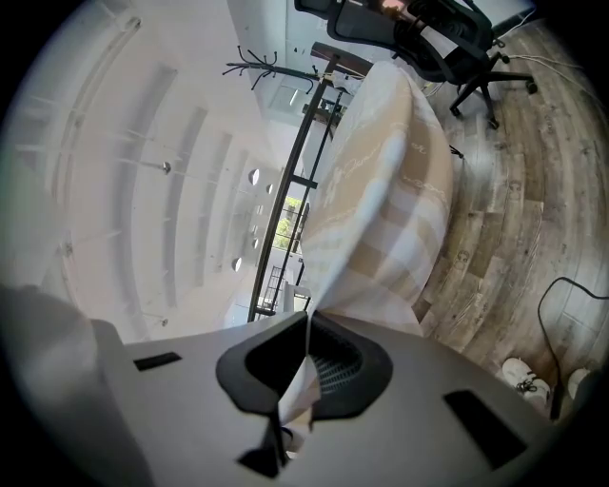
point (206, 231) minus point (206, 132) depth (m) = 1.5
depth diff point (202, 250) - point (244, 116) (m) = 1.6
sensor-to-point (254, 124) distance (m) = 2.9
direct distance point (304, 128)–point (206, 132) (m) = 3.6
